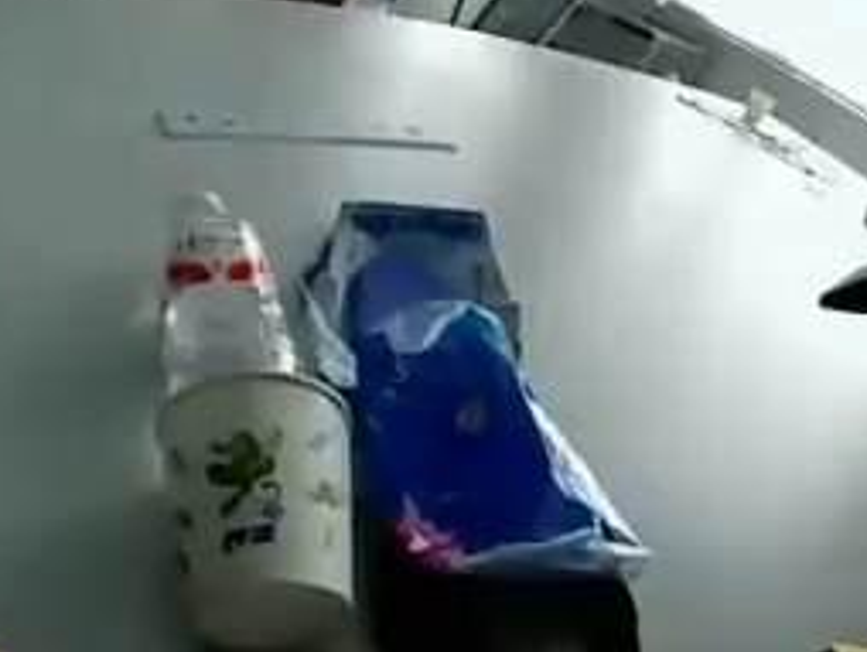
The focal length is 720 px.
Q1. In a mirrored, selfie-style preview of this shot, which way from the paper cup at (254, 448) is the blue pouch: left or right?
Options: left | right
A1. left

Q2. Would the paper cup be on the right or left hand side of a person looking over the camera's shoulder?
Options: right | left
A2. left

